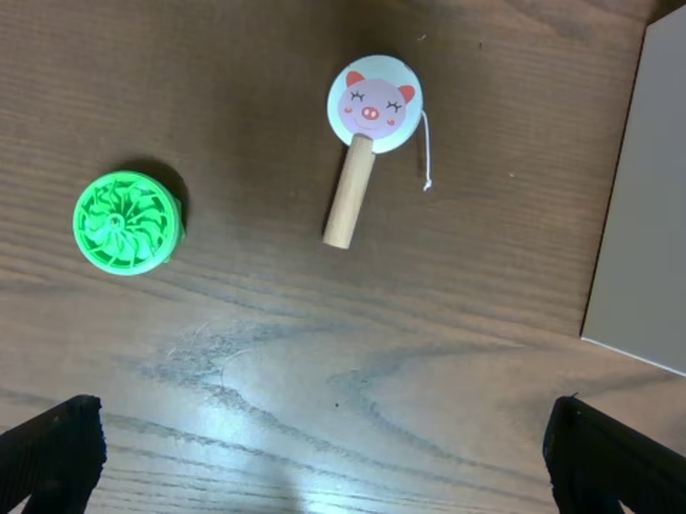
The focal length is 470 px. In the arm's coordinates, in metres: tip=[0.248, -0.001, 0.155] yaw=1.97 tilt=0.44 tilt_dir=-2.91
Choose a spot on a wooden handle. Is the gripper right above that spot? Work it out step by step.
Wooden handle: pixel (360, 157)
Spot straight below the gripper: (293, 310)
Error right in the picture ≈ 0.033 m
Error up in the picture ≈ 0.083 m
Picture right, in the arm's axes = (cos(yaw), sin(yaw)) = (cos(1.97), sin(1.97)) = (-0.389, 0.921)
Picture up, in the arm's axes = (-sin(yaw), cos(yaw)) = (-0.921, -0.389)
Move = error right * picture right + error up * picture up = 0.033 * (-0.389, 0.921) + 0.083 * (-0.921, -0.389) = (-0.089, -0.002) m
Target = tip + move = (0.248, -0.001) + (-0.089, -0.002) = (0.159, -0.003) m
Distance to move = sqrt((-0.089)^2 + (-0.002)^2) = 0.089 m
Lined up (within 0.02 m)? 0.089 >= 0.02, so no
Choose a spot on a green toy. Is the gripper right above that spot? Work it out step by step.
Green toy: pixel (129, 230)
Spot straight below the gripper: (293, 310)
Error right in the picture ≈ -0.082 m
Error up in the picture ≈ 0.043 m
Picture right, in the arm's axes = (cos(yaw), sin(yaw)) = (cos(1.97), sin(1.97)) = (-0.389, 0.921)
Picture up, in the arm's axes = (-sin(yaw), cos(yaw)) = (-0.921, -0.389)
Move = error right * picture right + error up * picture up = -0.082 * (-0.389, 0.921) + 0.043 * (-0.921, -0.389) = (-0.008, -0.092) m
Target = tip + move = (0.248, -0.001) + (-0.008, -0.092) = (0.240, -0.093) m
Distance to move = sqrt((-0.008)^2 + (-0.092)^2) = 0.092 m
Lined up (within 0.02 m)? 0.092 >= 0.02, so no
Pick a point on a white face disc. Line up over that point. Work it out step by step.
White face disc: pixel (376, 92)
Spot straight below the gripper: (293, 310)
Error right in the picture ≈ 0.040 m
Error up in the picture ≈ 0.116 m
Picture right, in the arm's axes = (cos(yaw), sin(yaw)) = (cos(1.97), sin(1.97)) = (-0.389, 0.921)
Picture up, in the arm's axes = (-sin(yaw), cos(yaw)) = (-0.921, -0.389)
Move = error right * picture right + error up * picture up = 0.040 * (-0.389, 0.921) + 0.116 * (-0.921, -0.389) = (-0.122, -0.008) m
Target = tip + move = (0.248, -0.001) + (-0.122, -0.008) = (0.126, -0.009) m
Distance to move = sqrt((-0.122)^2 + (-0.008)^2) = 0.122 m
Lined up before moving (within 0.02 m)? 0.122 >= 0.02, so no
